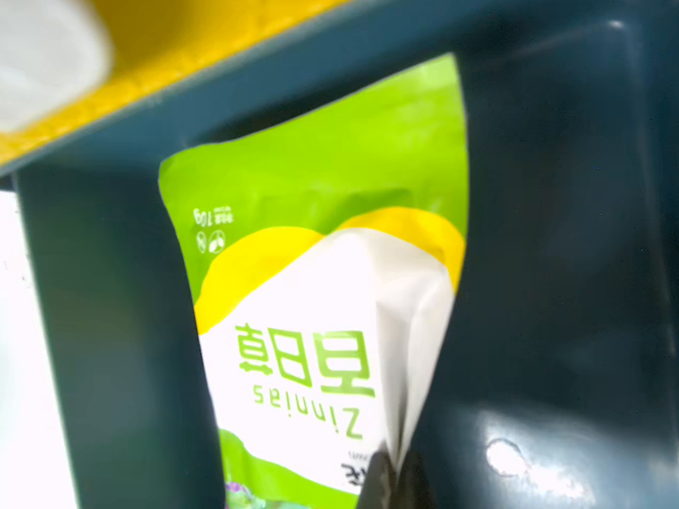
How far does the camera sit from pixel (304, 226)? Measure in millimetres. 105mm
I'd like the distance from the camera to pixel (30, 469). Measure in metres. 0.269m
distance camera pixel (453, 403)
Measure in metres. 0.123m
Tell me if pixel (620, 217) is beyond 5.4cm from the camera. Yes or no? Yes
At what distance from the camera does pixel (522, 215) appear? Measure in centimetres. 10.9cm
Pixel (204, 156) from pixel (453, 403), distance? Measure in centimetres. 11.3cm
